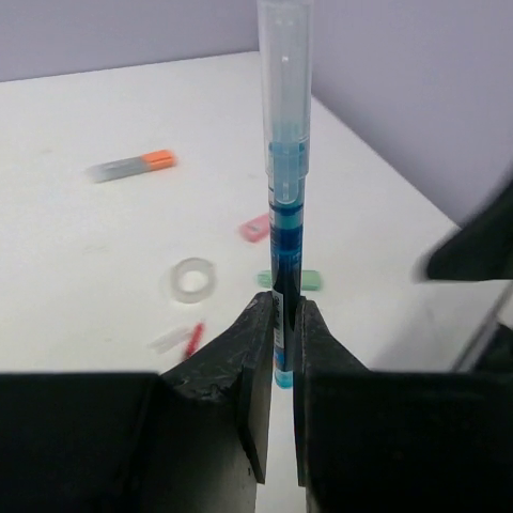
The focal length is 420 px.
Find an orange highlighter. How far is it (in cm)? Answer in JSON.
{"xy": [154, 160], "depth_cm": 57.2}
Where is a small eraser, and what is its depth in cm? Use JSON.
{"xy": [253, 230], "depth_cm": 56.3}
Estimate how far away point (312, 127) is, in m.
0.785
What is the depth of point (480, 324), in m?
0.632
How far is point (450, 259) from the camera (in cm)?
20.3
